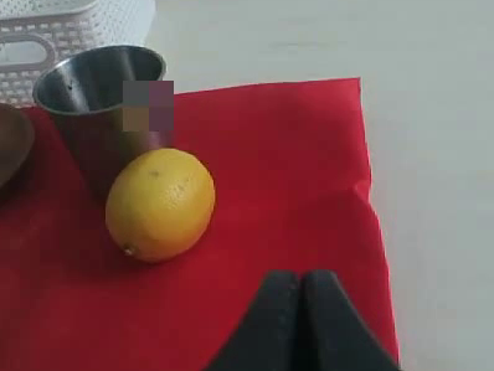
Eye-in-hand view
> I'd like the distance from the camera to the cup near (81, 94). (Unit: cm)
39.7 centimeters
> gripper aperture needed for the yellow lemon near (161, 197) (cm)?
6.3 centimeters
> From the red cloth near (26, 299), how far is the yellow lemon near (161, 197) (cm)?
9.5 centimeters
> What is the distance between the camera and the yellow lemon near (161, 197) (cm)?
32.1 centimeters
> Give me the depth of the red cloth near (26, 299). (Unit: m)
0.334 meters
